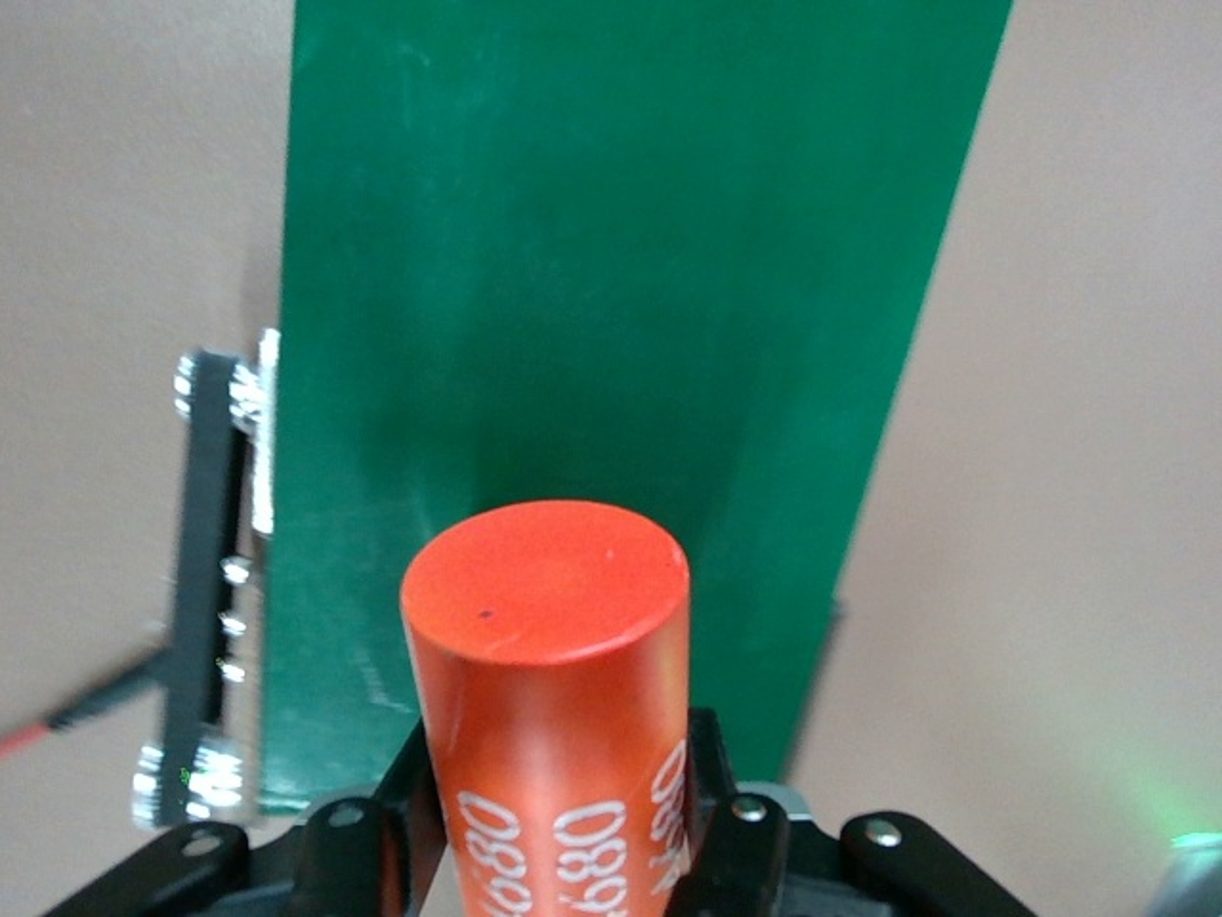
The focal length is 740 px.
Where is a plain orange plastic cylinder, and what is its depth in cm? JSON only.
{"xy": [545, 610], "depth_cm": 11.1}
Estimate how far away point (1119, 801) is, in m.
0.384
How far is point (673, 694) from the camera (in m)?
0.118
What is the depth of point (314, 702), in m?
0.185
